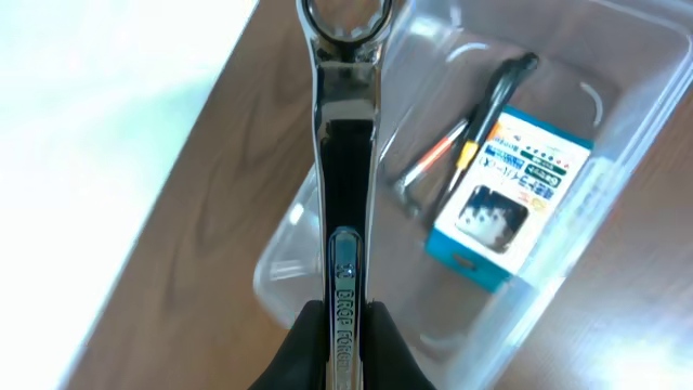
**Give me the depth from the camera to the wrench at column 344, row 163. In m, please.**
roughly 0.070m

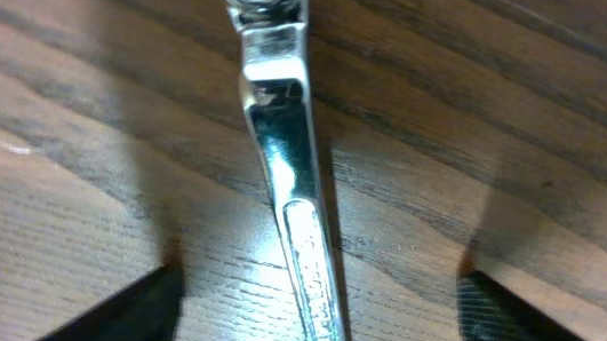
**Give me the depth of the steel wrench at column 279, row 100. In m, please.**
roughly 0.061m

